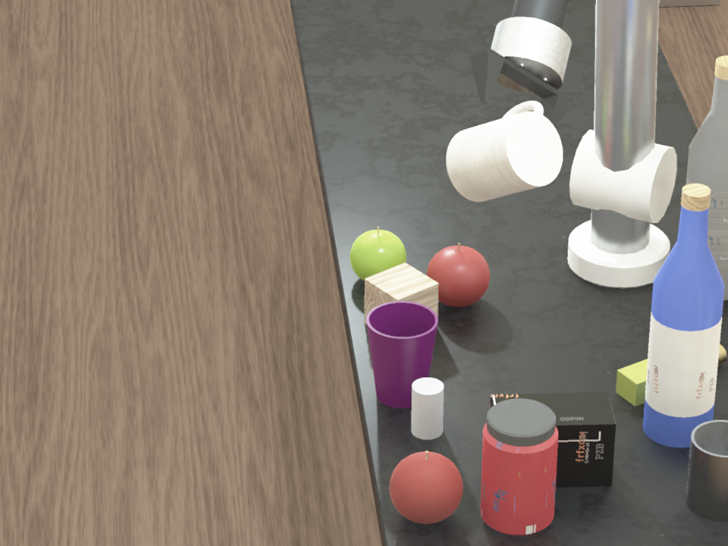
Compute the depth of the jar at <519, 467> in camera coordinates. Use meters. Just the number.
2.65
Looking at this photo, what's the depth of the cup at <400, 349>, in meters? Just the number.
2.85
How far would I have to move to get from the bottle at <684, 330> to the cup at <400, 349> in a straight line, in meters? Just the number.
0.32
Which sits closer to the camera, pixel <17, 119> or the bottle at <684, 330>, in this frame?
bottle at <684, 330>
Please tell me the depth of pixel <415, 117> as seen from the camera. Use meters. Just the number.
3.52
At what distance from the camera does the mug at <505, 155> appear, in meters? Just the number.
2.65
